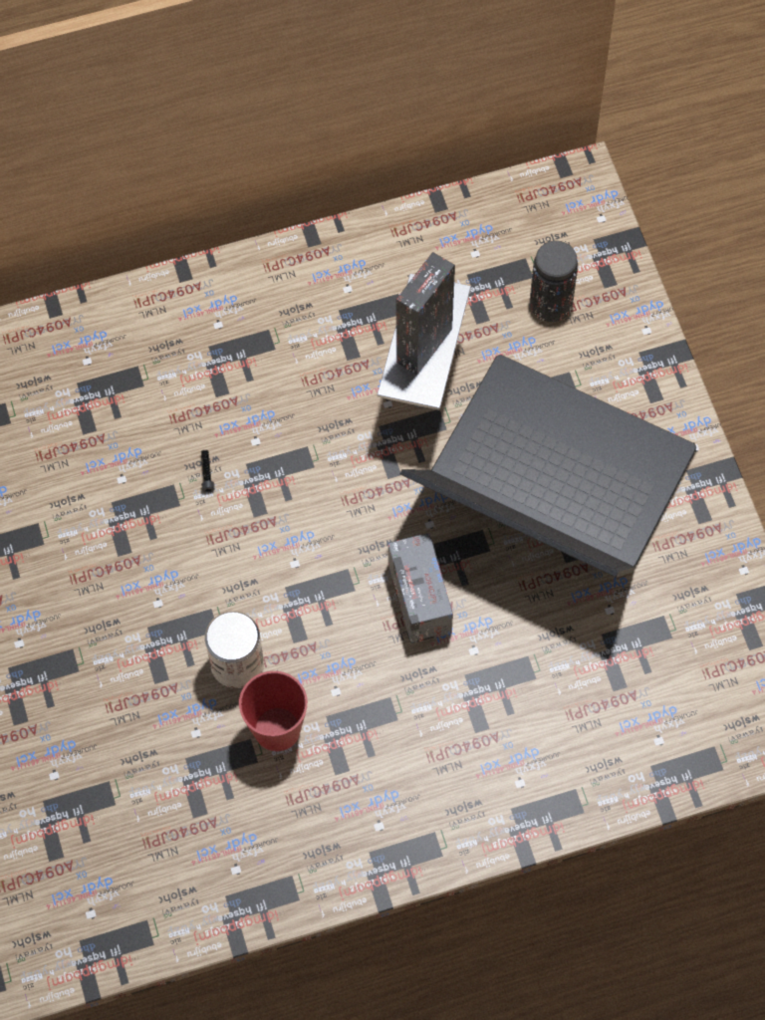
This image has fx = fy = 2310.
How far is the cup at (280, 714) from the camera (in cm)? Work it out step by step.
Real size ≈ 10.4 cm
Endpoints: (255, 676), (297, 739)
Apparent size = √((297 − 255)² + (739 − 676)²) = 76 px
Depth = focal length × real size ÷ apparent size = 2310 × 10.4 ÷ 76 = 316.1 cm
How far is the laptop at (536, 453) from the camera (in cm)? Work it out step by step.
Real size ≈ 32.1 cm
Endpoints: (460, 417), (663, 514)
Apparent size = √((663 − 460)² + (514 − 417)²) = 225 px
Depth = focal length × real size ÷ apparent size = 2310 × 32.1 ÷ 225 = 329.6 cm
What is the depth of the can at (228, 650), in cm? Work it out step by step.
Real size ≈ 7.1 cm
Endpoints: (208, 654), (261, 644)
Apparent size = √((261 − 208)² + (654 − 644)²) = 54 px
Depth = focal length × real size ÷ apparent size = 2310 × 7.1 ÷ 54 = 303.7 cm
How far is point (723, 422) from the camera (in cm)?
408.7
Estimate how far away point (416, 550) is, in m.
3.159
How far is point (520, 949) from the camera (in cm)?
371.3
